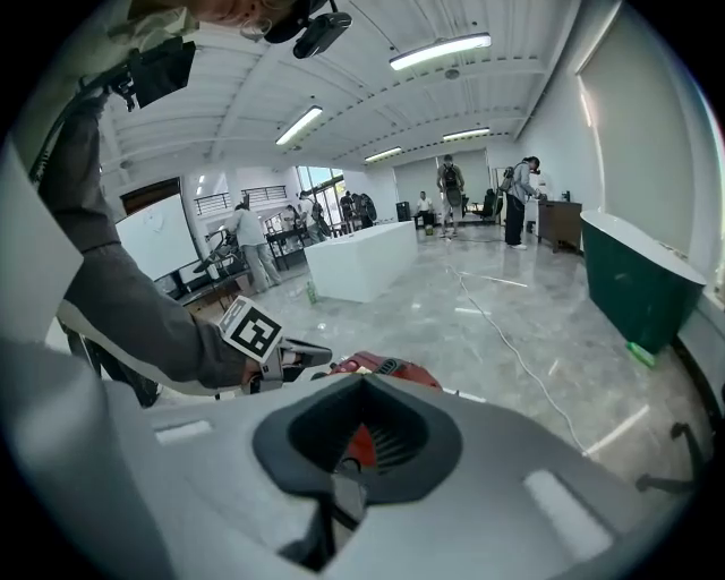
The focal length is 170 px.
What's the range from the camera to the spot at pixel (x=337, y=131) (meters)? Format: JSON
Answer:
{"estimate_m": 3.05}
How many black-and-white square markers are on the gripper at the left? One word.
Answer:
One
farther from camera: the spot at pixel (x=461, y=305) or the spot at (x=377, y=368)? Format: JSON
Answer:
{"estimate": "spot at pixel (x=461, y=305)"}
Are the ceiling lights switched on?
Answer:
Yes, the long ceiling lights are lit.
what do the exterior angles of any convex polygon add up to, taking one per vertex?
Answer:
They always add up to 360 degrees.
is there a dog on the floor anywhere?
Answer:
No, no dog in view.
